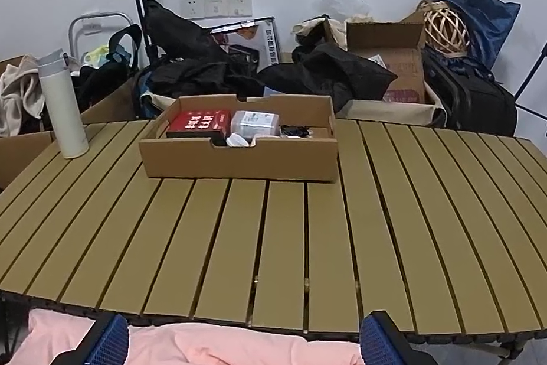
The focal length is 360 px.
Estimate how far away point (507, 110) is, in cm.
81.8
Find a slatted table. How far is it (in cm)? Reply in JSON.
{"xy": [281, 243], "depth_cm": 45.5}
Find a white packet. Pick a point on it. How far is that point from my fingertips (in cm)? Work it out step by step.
Where the fingertips would meet: pixel (247, 317), depth: about 12.9 cm
White packet: pixel (255, 121), depth: about 64.3 cm
Forward = object depth - fingertip depth = 64.3 - 12.9 = 51.4 cm
Right of the fingertips: about 2.0 cm
Down from the fingertips: about -20.9 cm
Straight-line distance = sqrt(forward^2 + right^2 + down^2) = sqrt(51.4^2 + 2.0^2 + (-20.9)^2) = 55.5 cm
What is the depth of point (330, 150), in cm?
51.3
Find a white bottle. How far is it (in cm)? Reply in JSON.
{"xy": [62, 110], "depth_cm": 62.7}
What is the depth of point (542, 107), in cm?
104.0
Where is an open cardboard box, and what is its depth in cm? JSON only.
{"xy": [239, 163], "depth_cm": 55.1}
